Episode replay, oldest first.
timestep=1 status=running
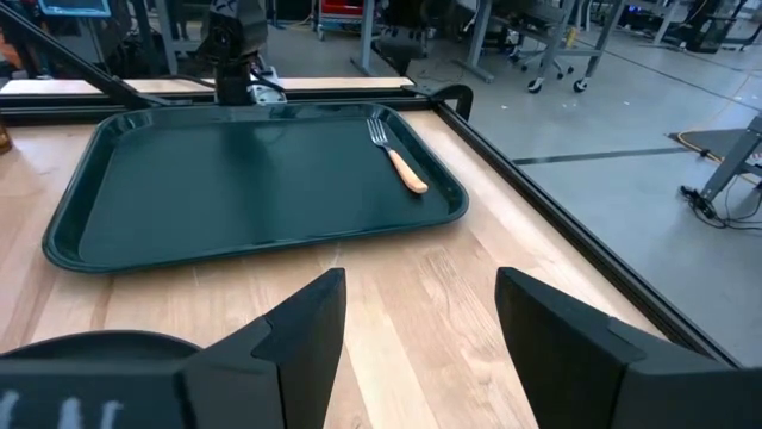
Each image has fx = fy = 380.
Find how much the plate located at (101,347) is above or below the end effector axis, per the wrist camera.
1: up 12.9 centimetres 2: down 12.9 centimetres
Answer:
2
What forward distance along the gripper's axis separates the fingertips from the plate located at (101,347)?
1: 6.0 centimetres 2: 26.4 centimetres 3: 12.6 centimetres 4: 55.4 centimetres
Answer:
3
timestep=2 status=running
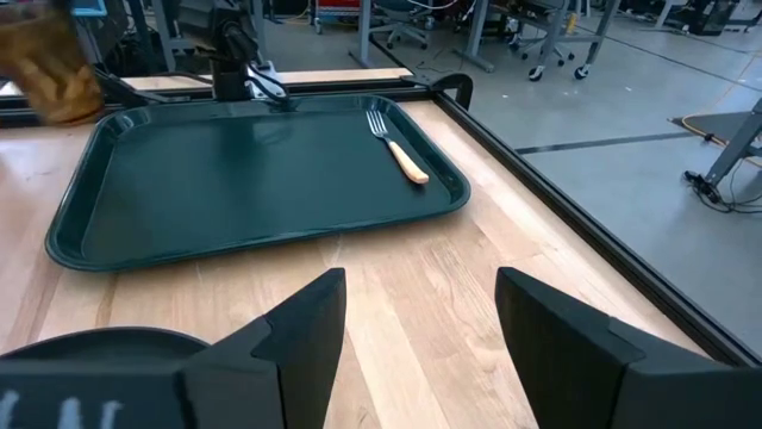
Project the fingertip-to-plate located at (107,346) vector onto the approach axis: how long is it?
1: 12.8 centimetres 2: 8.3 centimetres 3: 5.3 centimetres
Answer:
1
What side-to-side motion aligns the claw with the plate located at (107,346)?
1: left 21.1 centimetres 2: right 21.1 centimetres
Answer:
1
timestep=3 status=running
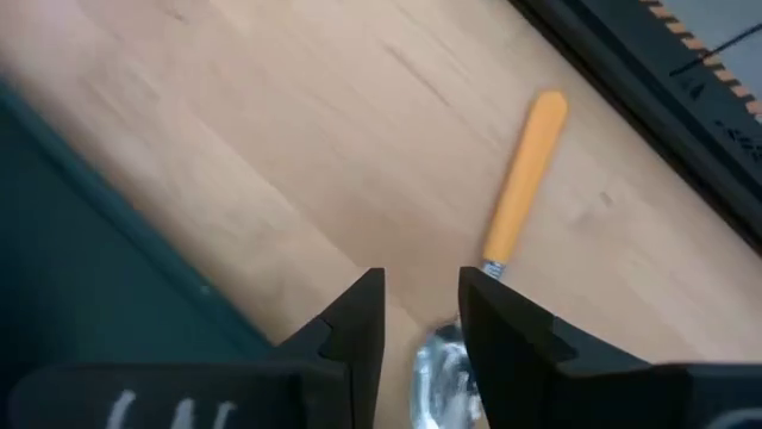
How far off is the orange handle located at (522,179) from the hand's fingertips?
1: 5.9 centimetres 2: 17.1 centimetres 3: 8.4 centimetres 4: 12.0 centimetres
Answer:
4
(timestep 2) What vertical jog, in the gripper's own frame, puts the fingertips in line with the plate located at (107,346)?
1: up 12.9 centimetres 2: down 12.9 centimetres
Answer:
2
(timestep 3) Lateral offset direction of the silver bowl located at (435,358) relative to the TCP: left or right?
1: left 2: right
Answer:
2
